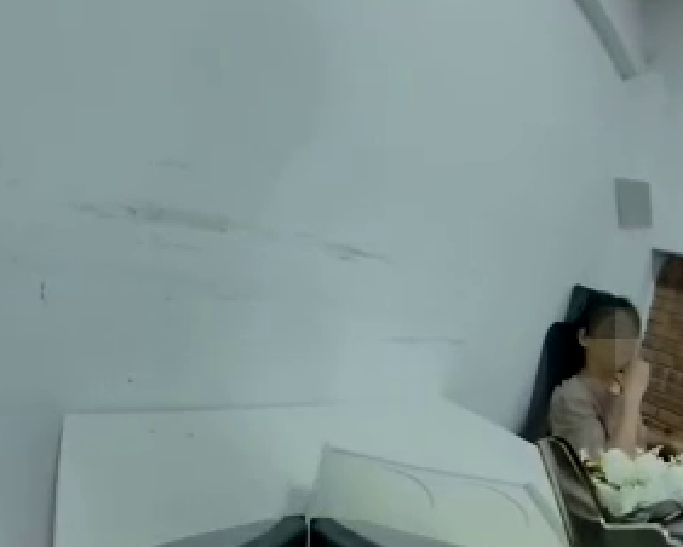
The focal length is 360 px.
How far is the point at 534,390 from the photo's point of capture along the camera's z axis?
3.946ft

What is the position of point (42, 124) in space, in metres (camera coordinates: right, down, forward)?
(-0.364, -0.203, 0.369)

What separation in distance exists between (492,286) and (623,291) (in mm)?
1006

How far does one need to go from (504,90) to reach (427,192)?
0.40 meters

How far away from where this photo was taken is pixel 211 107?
49.2 cm

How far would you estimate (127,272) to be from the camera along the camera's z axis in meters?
0.45

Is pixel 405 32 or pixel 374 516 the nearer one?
pixel 374 516

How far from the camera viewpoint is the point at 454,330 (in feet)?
2.83

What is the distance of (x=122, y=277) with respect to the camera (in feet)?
1.47

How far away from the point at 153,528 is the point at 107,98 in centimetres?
51.3

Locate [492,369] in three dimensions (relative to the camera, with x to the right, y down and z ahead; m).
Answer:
(0.445, 0.267, 1.007)

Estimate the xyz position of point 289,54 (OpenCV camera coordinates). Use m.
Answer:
(-0.076, -0.348, 0.546)

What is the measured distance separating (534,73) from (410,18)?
48.2 cm

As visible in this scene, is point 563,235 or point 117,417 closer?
point 117,417

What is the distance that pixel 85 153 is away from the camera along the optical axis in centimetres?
40.5

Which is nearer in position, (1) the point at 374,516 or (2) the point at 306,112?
(1) the point at 374,516

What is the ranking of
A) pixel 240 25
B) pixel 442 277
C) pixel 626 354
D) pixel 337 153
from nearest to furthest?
pixel 240 25 < pixel 337 153 < pixel 442 277 < pixel 626 354

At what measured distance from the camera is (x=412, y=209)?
28.75 inches

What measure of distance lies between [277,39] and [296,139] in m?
0.16

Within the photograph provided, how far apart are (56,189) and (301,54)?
16.26 inches

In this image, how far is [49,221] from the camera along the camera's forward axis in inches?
15.26

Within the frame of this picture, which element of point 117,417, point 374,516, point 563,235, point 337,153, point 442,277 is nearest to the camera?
point 374,516

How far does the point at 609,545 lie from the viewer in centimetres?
15.0
